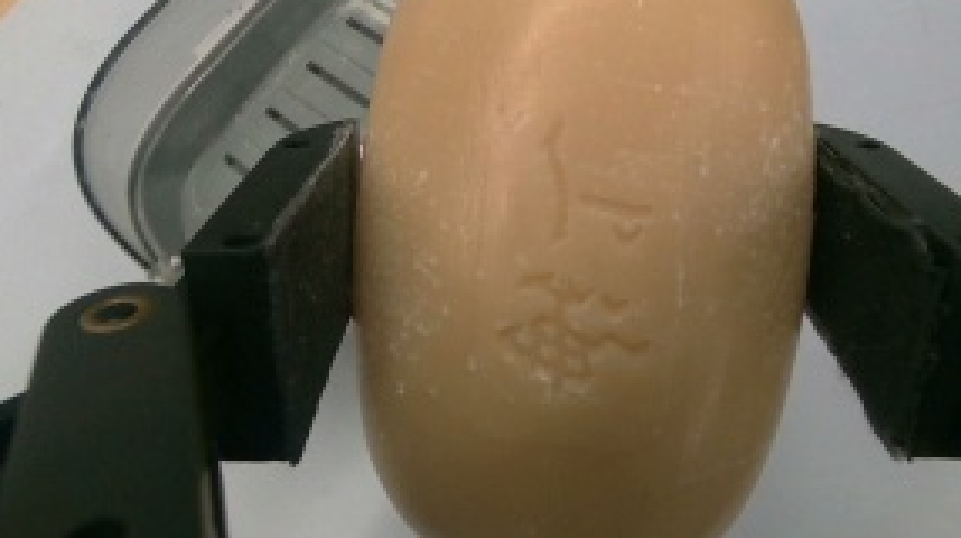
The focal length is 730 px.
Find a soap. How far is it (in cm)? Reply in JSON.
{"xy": [589, 166], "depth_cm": 8.3}
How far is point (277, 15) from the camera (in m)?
0.191
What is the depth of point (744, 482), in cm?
9.1
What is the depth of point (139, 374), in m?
0.064
